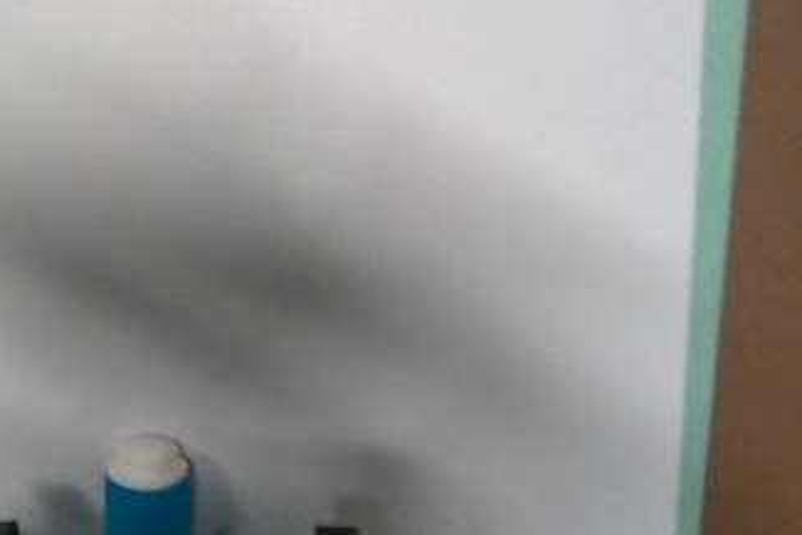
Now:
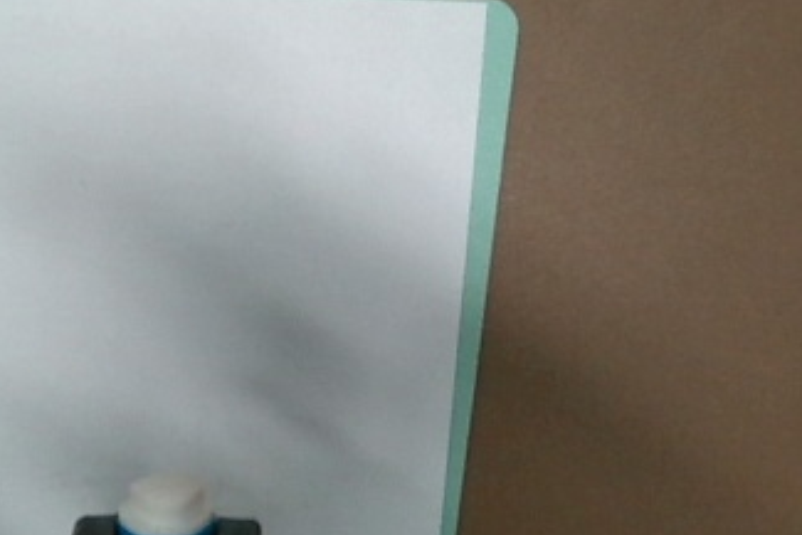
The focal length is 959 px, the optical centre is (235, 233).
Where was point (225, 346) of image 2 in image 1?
[296, 272]
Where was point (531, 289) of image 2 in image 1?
out of view
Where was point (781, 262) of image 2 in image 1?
out of view
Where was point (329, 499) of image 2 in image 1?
[487, 512]
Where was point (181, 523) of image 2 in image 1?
moved
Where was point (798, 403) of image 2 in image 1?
out of view
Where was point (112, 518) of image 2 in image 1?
on the gripper
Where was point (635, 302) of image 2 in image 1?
out of view
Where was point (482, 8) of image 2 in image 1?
out of view
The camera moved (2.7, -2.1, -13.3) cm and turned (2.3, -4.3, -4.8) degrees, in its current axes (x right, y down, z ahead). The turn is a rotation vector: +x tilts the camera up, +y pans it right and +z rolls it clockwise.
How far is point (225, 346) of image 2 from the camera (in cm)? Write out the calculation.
In image 1: (296, 272)
Lens distortion: small
Corrected for the turn = (296, 272) rotated by (-2.3, 4.3, 4.8) degrees = (364, 319)
Parallax in x = 364 − 225 = 139 px
Pixels from centre = 364 − 235 = 129 px
Depth = (focal length × move right − pixels from centre × move ahead) / parallax = (959 × 2.7 − 129 × (-13.3)) / 139 = (2589.3 − (-1715.7)) / 139 = 4305 / 139 = 31.0 cm
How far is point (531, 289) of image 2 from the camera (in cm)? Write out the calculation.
In image 1: out of view, so can't triangulate
Depth ≈ 30.1 cm
